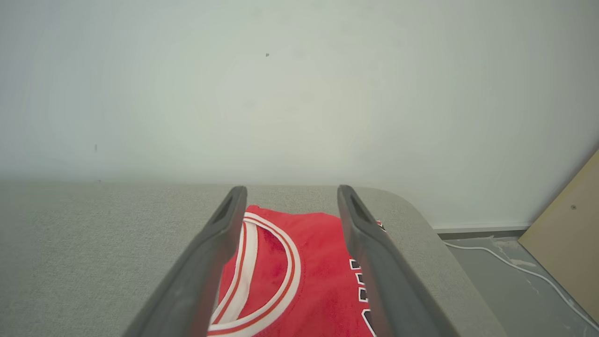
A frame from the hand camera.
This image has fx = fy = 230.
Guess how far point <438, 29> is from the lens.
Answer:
36.0 cm.
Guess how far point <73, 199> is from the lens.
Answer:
32.0 cm.
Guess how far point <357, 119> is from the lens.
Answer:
44.4 cm.
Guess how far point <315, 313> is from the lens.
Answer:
18.8 cm.
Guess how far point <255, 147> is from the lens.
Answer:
47.5 cm.
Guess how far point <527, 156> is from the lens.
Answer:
48.9 cm.
